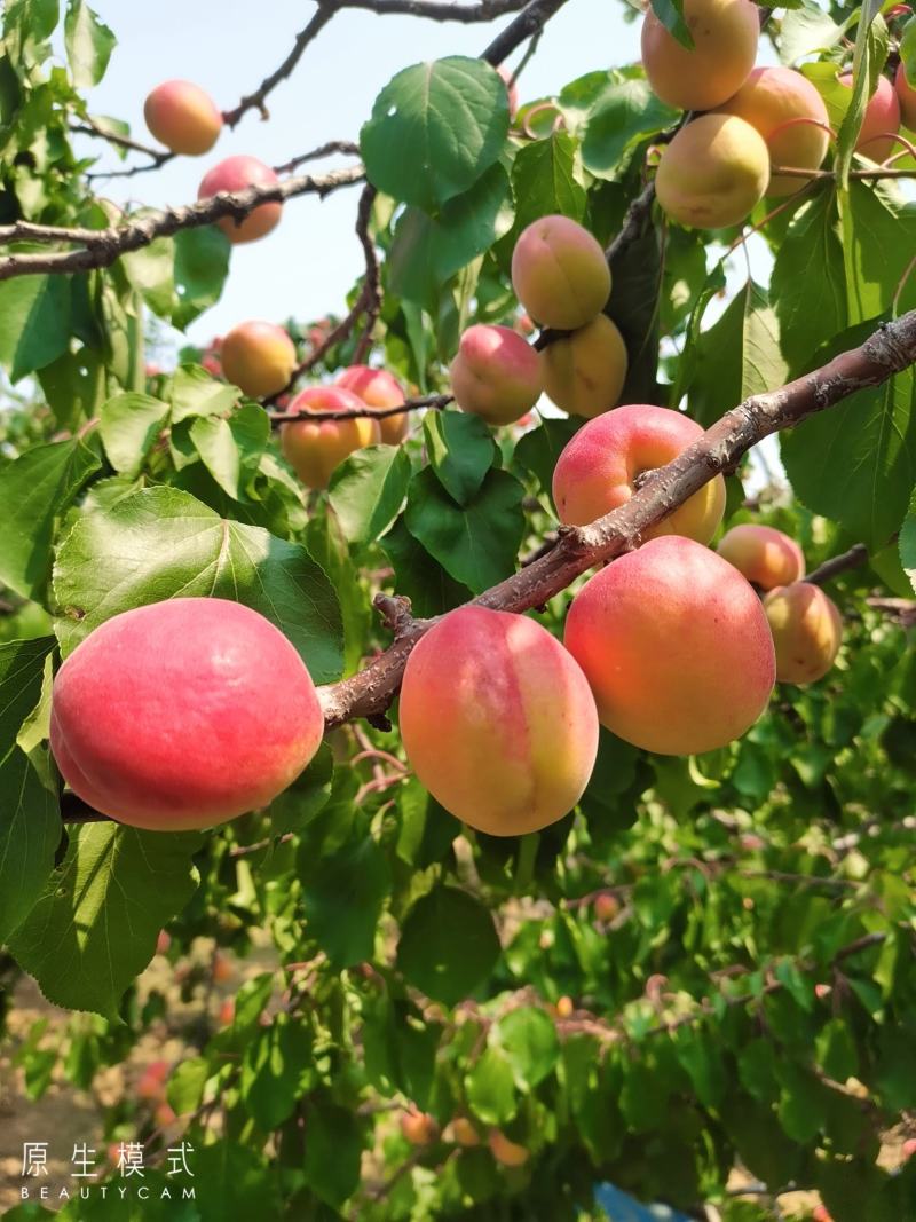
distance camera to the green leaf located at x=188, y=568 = 26.5 cm
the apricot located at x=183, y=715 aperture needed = 5.1 cm
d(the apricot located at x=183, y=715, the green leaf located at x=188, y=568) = 6.0 cm
